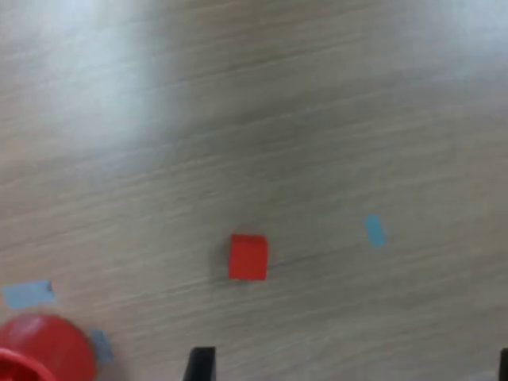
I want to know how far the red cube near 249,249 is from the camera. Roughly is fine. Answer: about 33 cm
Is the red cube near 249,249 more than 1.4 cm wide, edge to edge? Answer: yep
